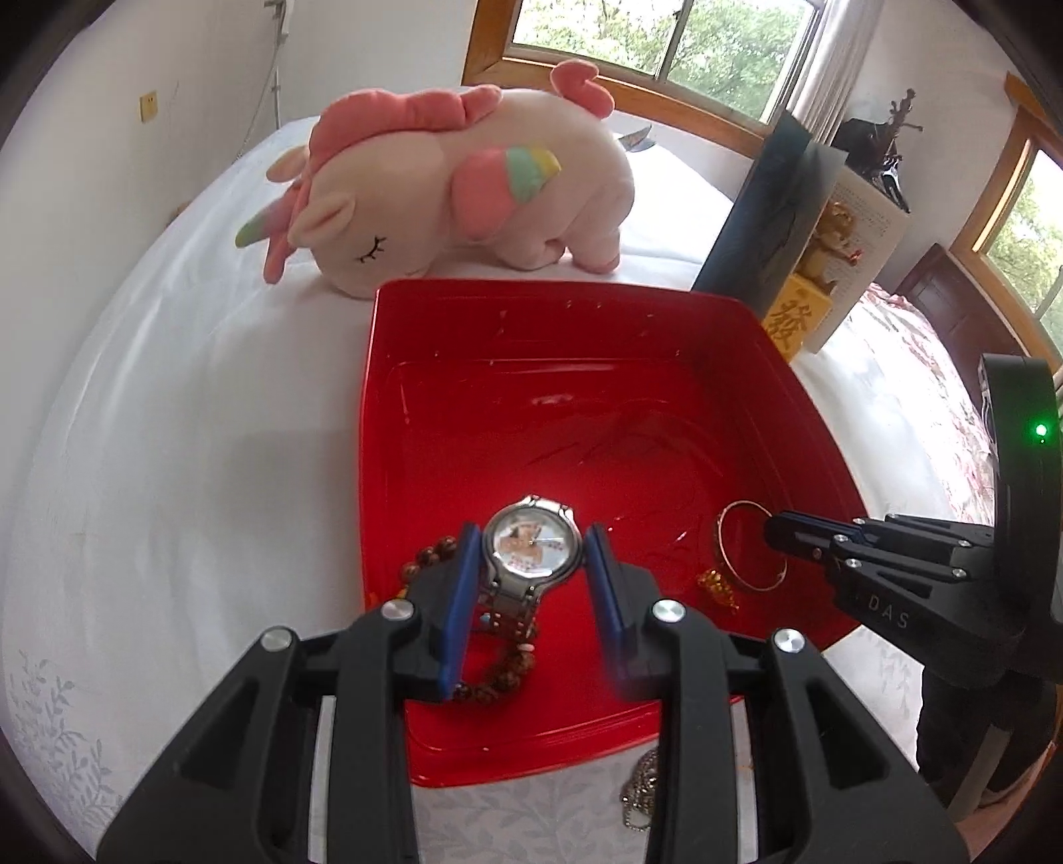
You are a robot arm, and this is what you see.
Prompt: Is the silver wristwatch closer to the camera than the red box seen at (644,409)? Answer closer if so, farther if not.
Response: Closer

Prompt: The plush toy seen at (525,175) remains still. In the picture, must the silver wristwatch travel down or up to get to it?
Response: Up

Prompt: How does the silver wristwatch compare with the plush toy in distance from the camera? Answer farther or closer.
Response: Closer

